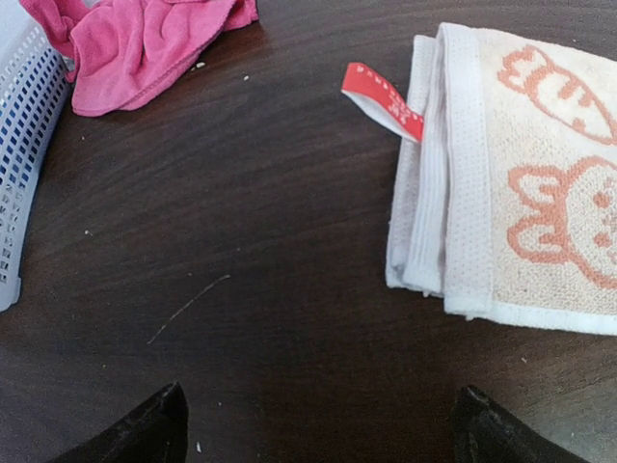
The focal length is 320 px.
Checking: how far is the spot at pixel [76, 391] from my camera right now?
Roughly 14.0 cm from the viewpoint.

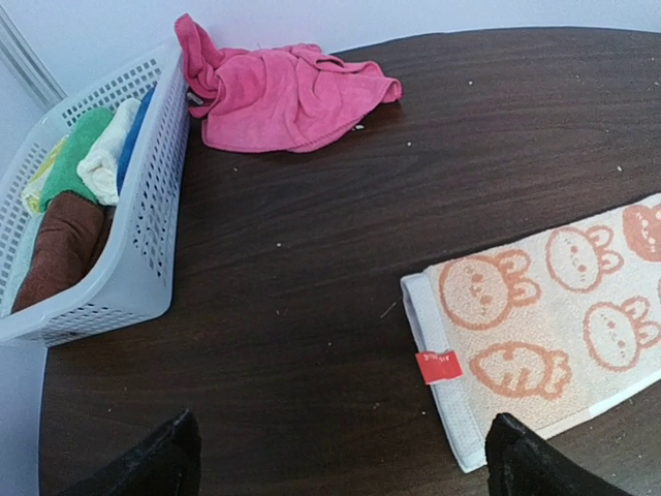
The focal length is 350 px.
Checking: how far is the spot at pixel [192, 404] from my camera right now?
Roughly 21.7 cm from the viewpoint.

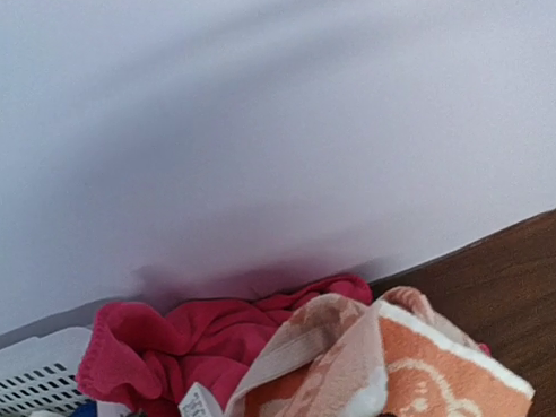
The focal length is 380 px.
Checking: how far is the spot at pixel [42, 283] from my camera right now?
Roughly 20.8 cm from the viewpoint.

